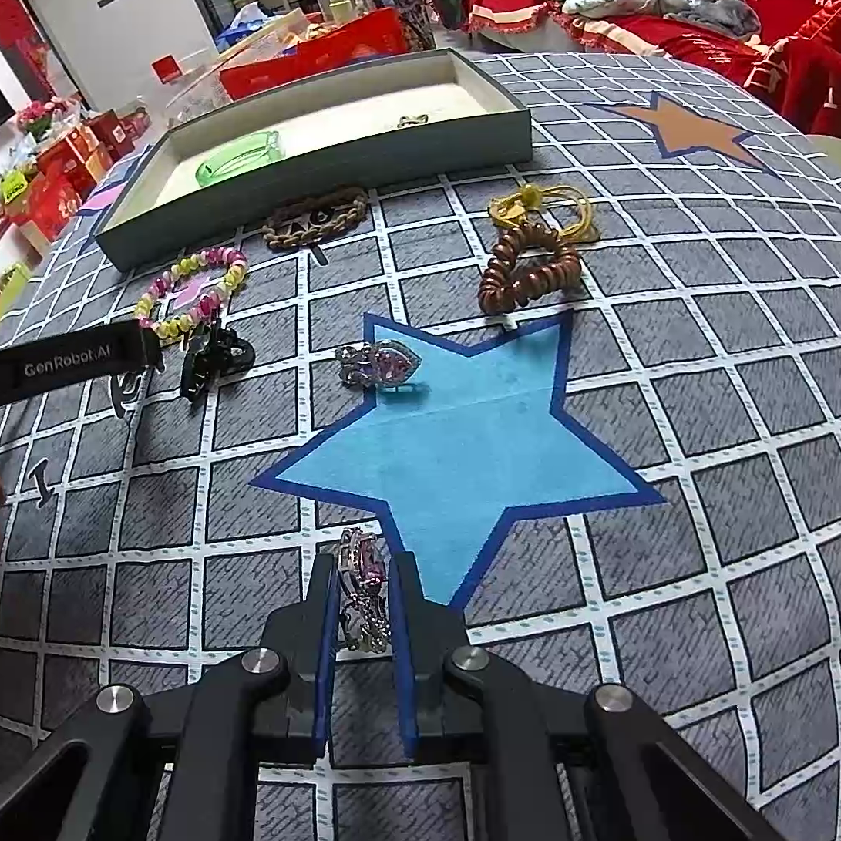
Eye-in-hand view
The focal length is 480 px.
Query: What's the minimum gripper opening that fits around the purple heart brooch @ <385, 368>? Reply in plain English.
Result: To fit around the purple heart brooch @ <385, 368>, the fingers should spread 18 millimetres.
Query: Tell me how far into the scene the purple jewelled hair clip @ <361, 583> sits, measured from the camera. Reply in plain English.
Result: The z-distance from the camera to the purple jewelled hair clip @ <361, 583> is 127 millimetres.
